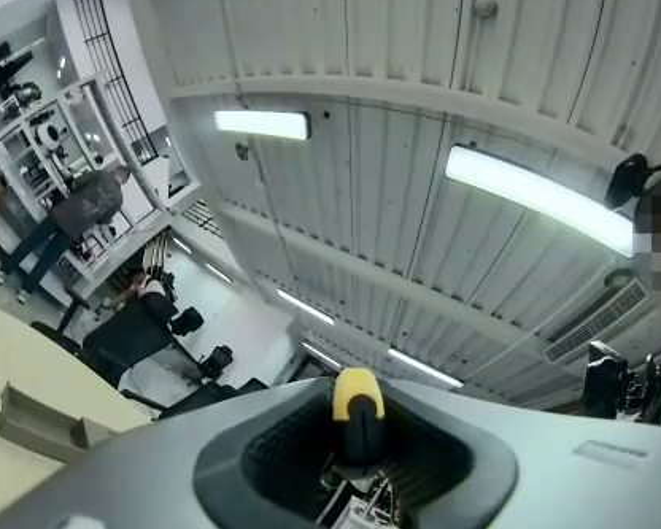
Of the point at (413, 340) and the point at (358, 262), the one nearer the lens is the point at (358, 262).
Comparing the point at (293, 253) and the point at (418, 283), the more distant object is the point at (293, 253).
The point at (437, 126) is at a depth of 1.40 m.
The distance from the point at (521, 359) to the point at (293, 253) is 3.69 m.
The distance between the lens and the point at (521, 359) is 2.45 m.
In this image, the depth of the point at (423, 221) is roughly 2.04 m.
